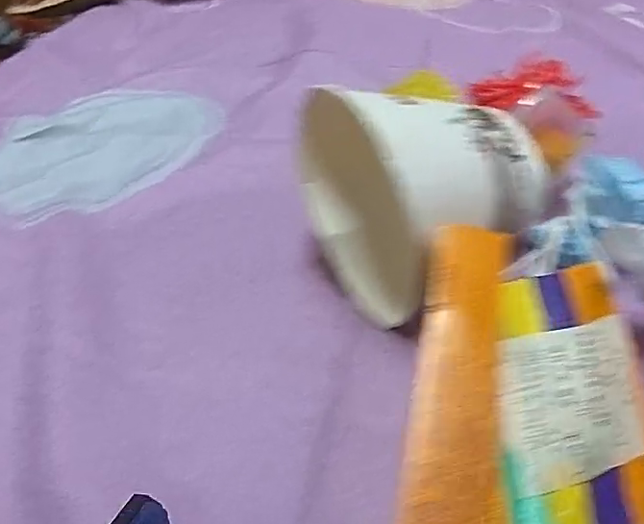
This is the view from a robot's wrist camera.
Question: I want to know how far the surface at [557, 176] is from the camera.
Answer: about 23.2 cm

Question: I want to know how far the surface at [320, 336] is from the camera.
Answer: about 20.1 cm

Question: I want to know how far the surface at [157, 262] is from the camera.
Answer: about 23.7 cm

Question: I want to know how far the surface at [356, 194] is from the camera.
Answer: about 20.8 cm

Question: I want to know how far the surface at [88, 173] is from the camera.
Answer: about 30.1 cm

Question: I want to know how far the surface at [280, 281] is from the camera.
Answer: about 22.5 cm

